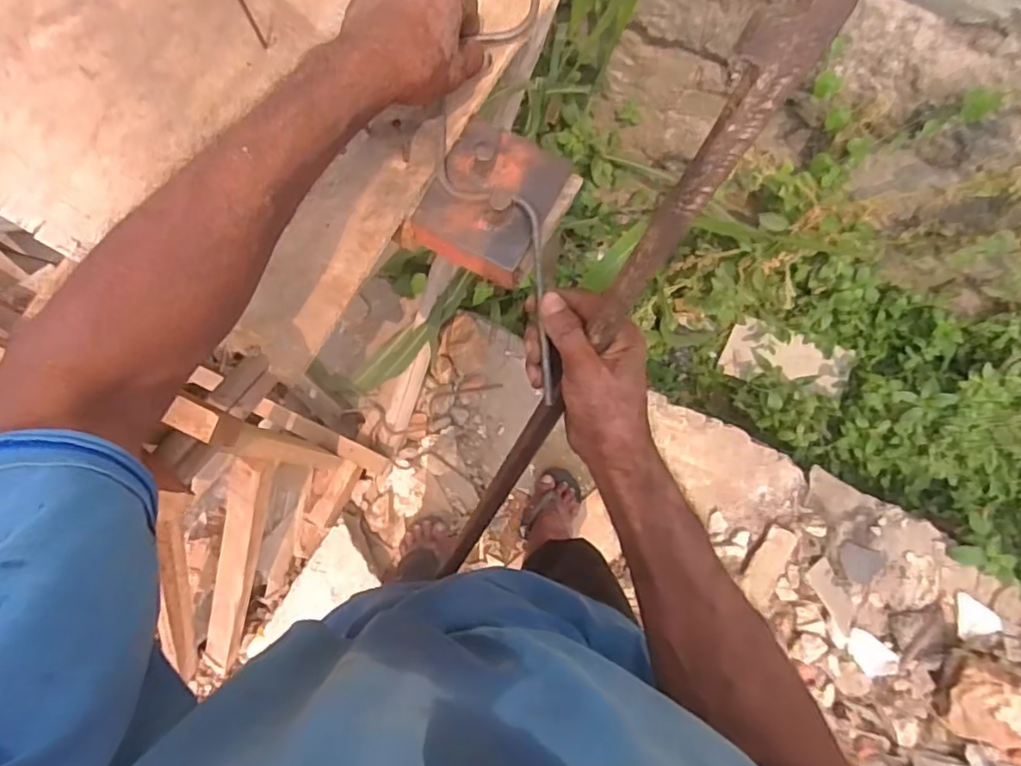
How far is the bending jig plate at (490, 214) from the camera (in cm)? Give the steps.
Endpoints: (529, 140), (452, 265)
Actual size ≈ 11.2 cm
Apparent size = √((529 − 452)² + (265 − 140)²) = 147 px
Focal length ≈ 610 px
Depth = focal length × actual size ÷ apparent size = 610 × 11.2 ÷ 147 = 46.5 cm
